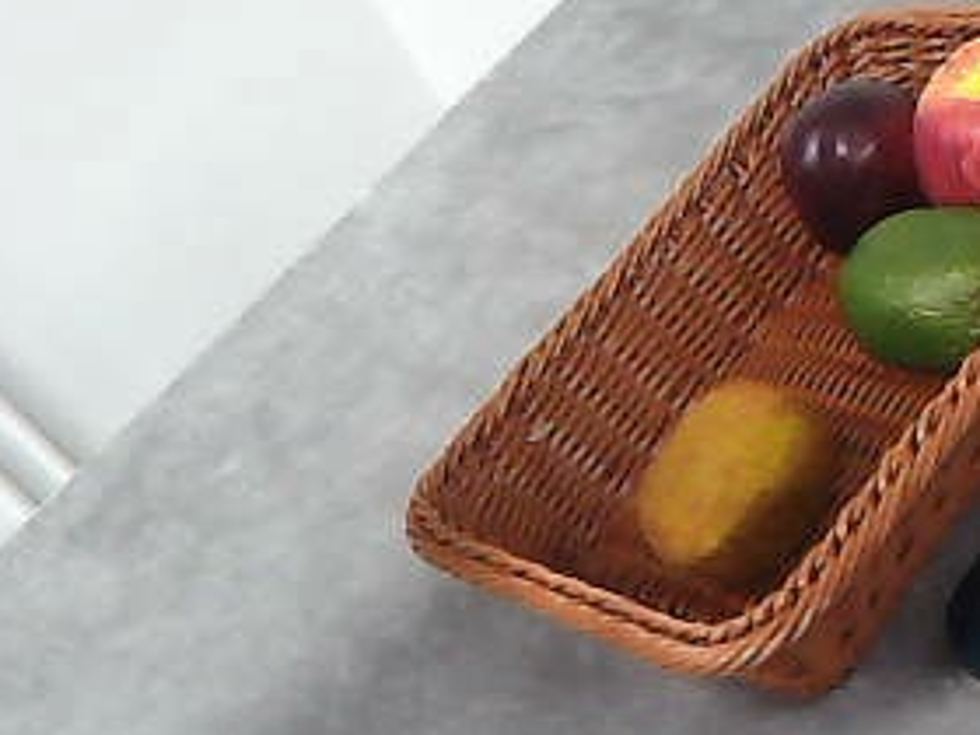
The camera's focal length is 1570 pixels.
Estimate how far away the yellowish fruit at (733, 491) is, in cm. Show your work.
Actual span ≈ 7.2 cm
Edges: (676, 574), (802, 393)
Span in pixels = √((802 − 676)² + (574 − 393)²) = 221 px
Depth = focal length × actual span / span in pixels = 1570 × 7.2 / 221 = 51.1 cm
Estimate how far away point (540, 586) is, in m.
0.500
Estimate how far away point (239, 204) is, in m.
1.527
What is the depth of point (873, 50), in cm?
62.5
